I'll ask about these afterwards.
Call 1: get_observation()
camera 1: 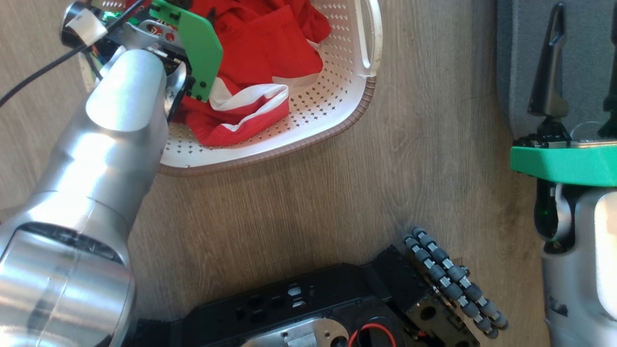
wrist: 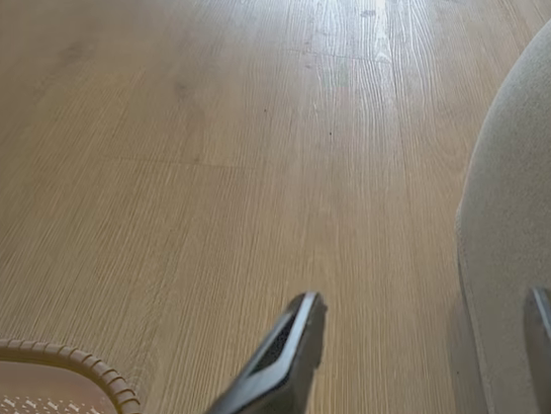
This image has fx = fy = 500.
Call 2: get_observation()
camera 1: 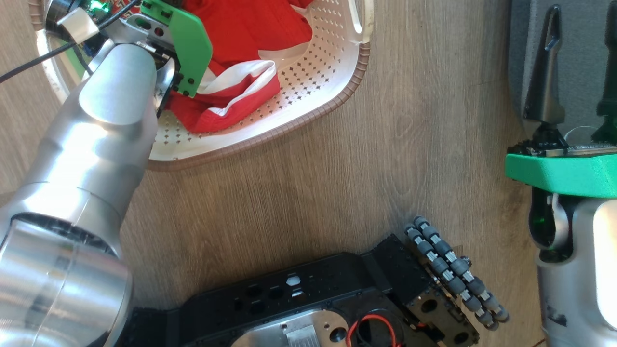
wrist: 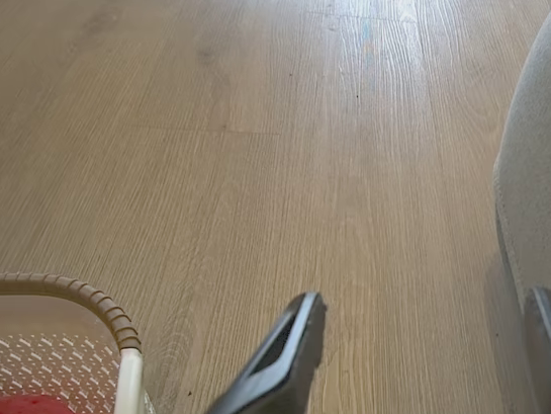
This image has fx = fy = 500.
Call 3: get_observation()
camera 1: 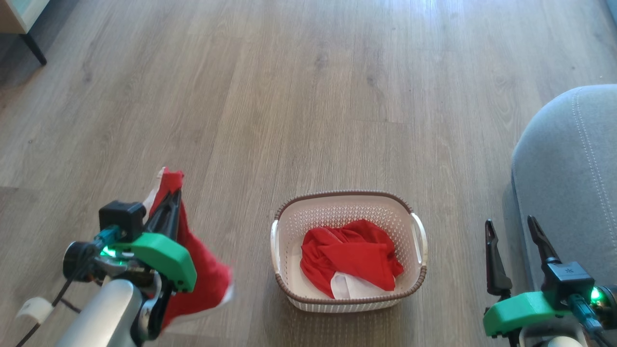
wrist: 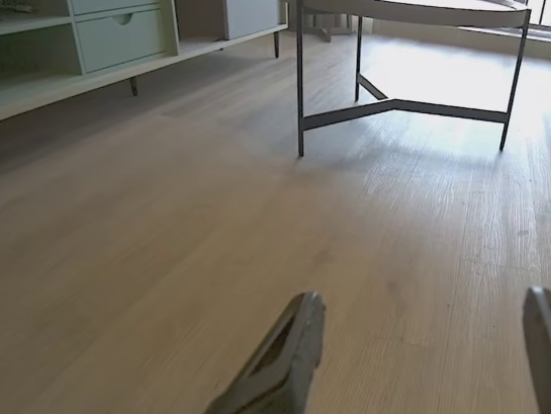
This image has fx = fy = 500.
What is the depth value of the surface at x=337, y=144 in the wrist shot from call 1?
672 millimetres
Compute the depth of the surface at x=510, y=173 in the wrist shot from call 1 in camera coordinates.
295 millimetres
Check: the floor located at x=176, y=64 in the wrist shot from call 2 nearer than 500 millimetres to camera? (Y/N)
N
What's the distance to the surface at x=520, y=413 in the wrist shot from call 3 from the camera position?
659 millimetres
